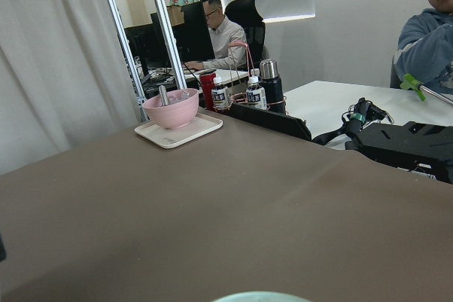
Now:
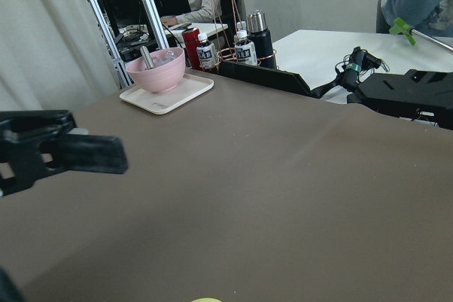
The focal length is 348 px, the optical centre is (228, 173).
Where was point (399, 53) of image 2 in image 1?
[408, 107]
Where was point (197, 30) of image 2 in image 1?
[214, 74]
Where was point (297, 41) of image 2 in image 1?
[311, 91]
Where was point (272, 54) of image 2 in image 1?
[282, 100]
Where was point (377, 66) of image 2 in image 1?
[381, 117]
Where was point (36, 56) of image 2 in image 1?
[67, 88]
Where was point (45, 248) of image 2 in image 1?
[34, 263]
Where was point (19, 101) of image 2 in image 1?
[46, 128]
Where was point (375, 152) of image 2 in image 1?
[363, 197]
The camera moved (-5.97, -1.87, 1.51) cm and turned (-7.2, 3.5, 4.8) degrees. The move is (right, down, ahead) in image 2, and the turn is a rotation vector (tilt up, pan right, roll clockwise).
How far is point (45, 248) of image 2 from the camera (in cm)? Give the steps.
Match in image 1: (34, 263)
Lens distortion: small
Without the rotation = (34, 263) rotated by (7.2, -3.5, -4.8) degrees = (18, 237)
Parallax in x = 18 - 45 = -27 px
Pixels from centre = 18 - 228 = -210 px
Depth = (focal length * move right - pixels from centre * move ahead) / parallax = (348 * (-5.97) - (-210) * 1.51) / (-27) = (-2077.56 - (-317.1)) / (-27) = -1760.46 / (-27) = 65.2 cm
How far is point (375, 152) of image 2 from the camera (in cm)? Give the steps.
Match in image 1: (363, 197)
Lens distortion: small
Without the rotation = (363, 197) rotated by (7.2, -3.5, -4.8) degrees = (339, 143)
Parallax in x = 339 - 375 = -36 px
Pixels from centre = 339 - 228 = 111 px
Depth = (focal length * move right - pixels from centre * move ahead) / parallax = (348 * (-5.97) - 111 * 1.51) / (-36) = (-2077.56 - 167.61) / (-36) = -2245.17 / (-36) = 62.4 cm
